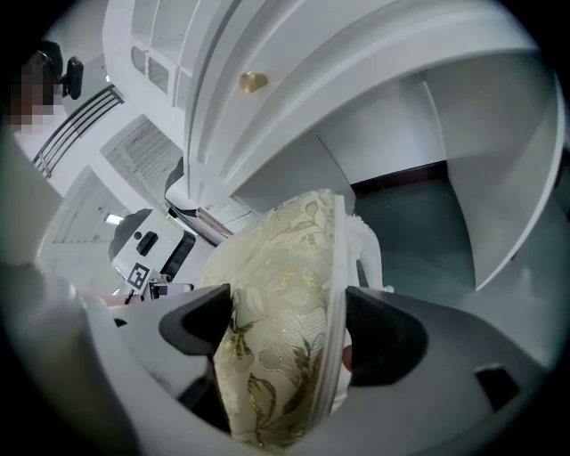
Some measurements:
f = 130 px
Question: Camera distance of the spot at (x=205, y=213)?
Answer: 669 mm

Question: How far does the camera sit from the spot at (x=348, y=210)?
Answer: 742 mm

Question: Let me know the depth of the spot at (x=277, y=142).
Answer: 154 mm

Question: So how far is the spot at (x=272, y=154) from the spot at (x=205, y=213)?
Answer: 653 mm

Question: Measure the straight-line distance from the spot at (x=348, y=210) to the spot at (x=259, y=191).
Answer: 559 mm

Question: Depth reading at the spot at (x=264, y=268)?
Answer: 89 mm

